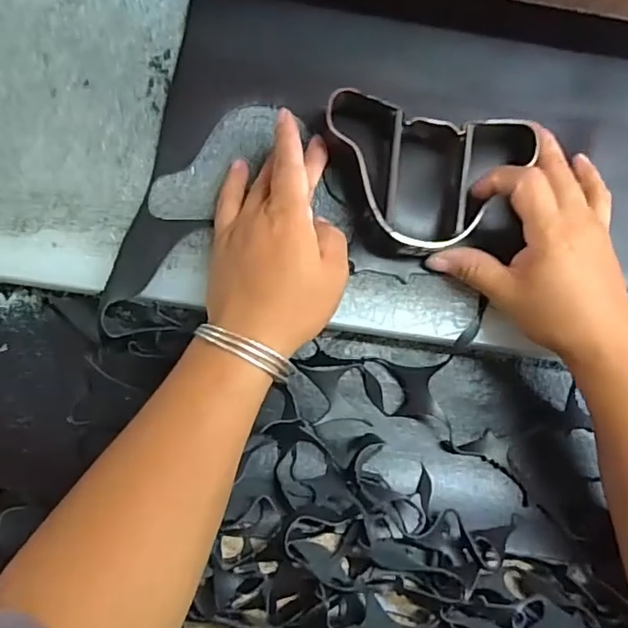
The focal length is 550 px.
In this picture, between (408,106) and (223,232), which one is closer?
(223,232)

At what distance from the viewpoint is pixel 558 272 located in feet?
1.071

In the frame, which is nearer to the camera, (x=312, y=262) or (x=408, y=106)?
(x=312, y=262)

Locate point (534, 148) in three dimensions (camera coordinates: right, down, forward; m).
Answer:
(0.147, -0.110, 0.365)

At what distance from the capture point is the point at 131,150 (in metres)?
0.373

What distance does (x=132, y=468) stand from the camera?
0.957ft

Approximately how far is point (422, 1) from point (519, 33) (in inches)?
3.12

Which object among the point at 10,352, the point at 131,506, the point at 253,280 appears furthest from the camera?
the point at 10,352

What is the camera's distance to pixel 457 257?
364 millimetres

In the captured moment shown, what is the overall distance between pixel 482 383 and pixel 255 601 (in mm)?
222

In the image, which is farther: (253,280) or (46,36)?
(46,36)

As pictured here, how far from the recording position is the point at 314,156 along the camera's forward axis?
1.210 ft

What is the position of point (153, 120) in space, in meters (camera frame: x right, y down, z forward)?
(-0.111, -0.133, 0.377)

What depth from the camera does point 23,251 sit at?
35.9 centimetres

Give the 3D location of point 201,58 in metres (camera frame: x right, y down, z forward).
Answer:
(-0.079, -0.180, 0.385)

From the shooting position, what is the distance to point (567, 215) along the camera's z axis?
332 millimetres

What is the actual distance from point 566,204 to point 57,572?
1.138 ft

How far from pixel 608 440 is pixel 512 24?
0.309 meters

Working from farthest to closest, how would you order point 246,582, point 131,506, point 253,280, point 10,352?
point 10,352, point 246,582, point 253,280, point 131,506

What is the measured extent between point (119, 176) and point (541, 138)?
28.5 centimetres

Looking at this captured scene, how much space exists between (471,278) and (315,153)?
0.133 meters

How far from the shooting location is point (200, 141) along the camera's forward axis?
14.89 inches

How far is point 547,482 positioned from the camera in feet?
1.321
